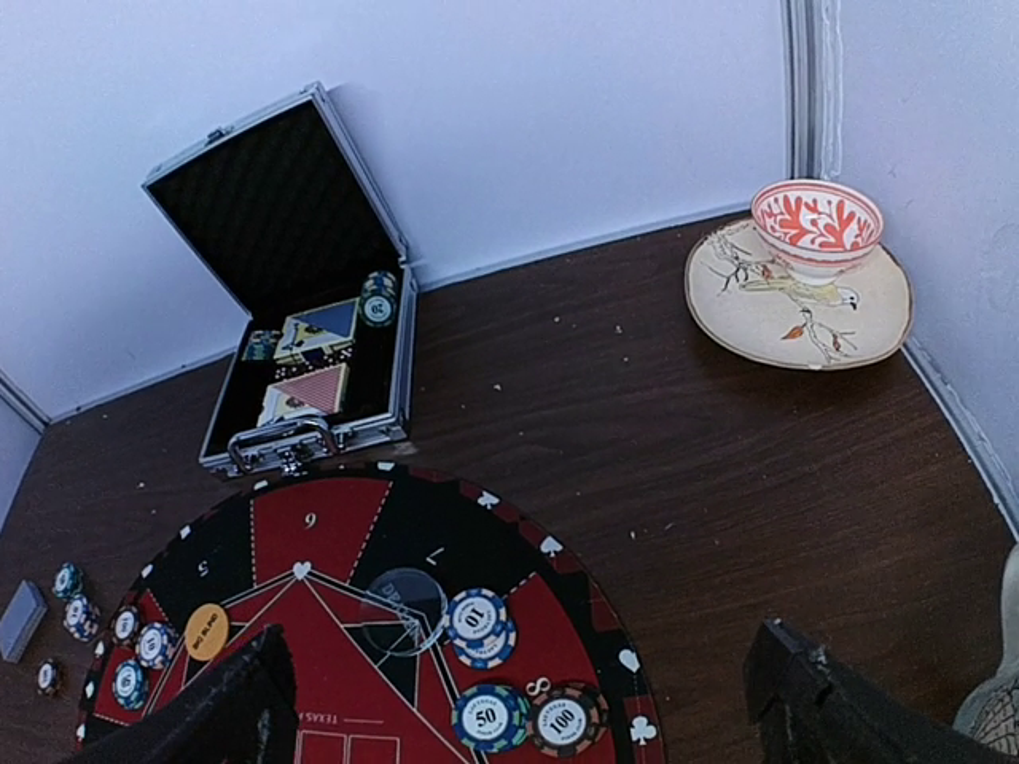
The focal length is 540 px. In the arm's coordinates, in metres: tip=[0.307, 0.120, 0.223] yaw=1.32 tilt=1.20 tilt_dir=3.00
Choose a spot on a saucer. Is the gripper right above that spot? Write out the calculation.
Saucer: at (776, 319)
Where the gripper would land: (631, 744)
Gap right in the image ≈ 0.156 m
Gap up in the image ≈ 0.284 m
Image right, in the arm's axes = (cos(yaw), sin(yaw)) = (cos(1.32), sin(1.32)) = (0.248, 0.969)
Image up, in the arm's axes = (-sin(yaw), cos(yaw)) = (-0.969, 0.248)
Move = gap right × image right + gap up × image up = 0.156 × (0.248, 0.969) + 0.284 × (-0.969, 0.248) = (-0.237, 0.222) m
Goal = tip + move = (0.307, 0.120) + (-0.237, 0.222) = (0.070, 0.342) m
Length of the move = √((-0.237)² + 0.222²) = 0.325 m
Lined up (within 0.02 m)? 0.325 ≥ 0.02, so no
